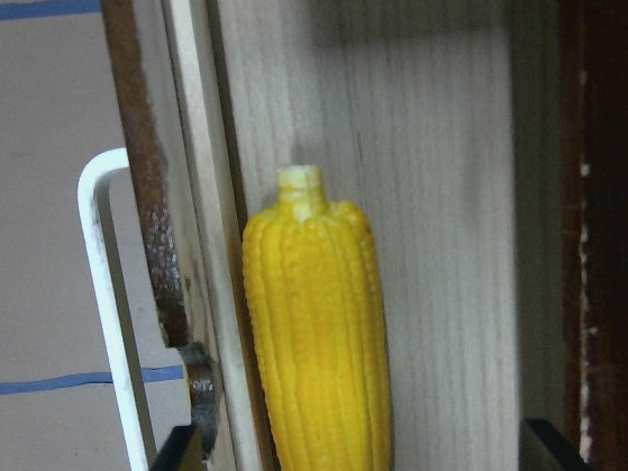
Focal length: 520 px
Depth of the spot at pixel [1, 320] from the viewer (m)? Approx. 0.352 m
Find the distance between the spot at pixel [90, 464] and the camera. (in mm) Approx. 370 mm
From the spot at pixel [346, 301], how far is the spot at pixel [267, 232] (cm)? Approx. 3.8 cm
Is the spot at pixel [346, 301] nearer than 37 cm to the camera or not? Yep
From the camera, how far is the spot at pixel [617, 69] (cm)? Approx. 13.8 cm
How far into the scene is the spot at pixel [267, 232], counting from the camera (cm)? Approx. 18.5 cm
